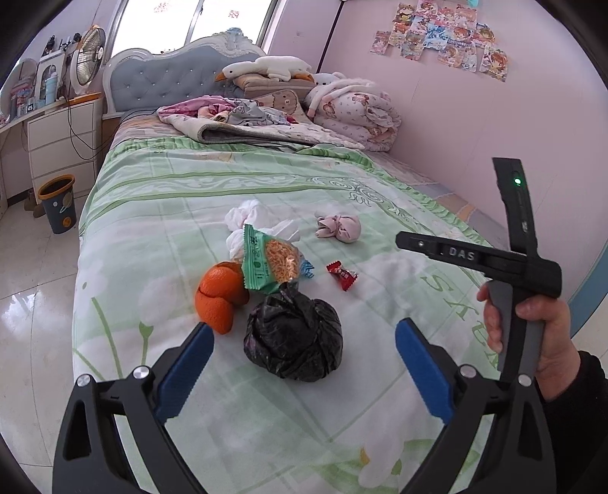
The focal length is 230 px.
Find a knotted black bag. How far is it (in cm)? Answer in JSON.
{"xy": [293, 337], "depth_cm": 14.7}
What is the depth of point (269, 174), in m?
0.511
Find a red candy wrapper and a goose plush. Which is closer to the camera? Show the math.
Red candy wrapper: at (342, 274), depth ~ 27.1 cm
Goose plush: at (265, 70), depth ~ 130.1 cm
Comparison: 27.1 < 130.1
Answer: red candy wrapper
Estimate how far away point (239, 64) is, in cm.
122.2
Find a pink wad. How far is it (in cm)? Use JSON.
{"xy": [339, 227], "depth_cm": 35.3}
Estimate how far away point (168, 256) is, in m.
0.224
